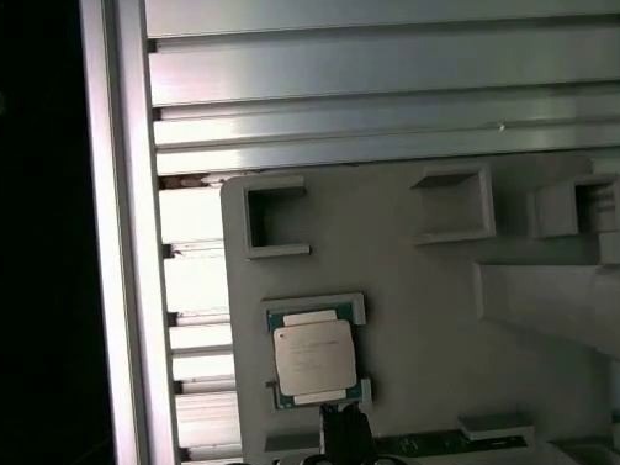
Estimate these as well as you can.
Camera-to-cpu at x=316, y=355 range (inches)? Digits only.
10.2
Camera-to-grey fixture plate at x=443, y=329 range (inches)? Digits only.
10.9
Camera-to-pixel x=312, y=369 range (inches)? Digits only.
10.2
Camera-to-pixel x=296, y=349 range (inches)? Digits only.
10.2
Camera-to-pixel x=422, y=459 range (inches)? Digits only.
9.6
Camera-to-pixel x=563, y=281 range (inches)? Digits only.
7.1
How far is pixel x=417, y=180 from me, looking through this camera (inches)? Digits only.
10.2
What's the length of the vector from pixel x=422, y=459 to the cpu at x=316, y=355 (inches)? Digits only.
3.0
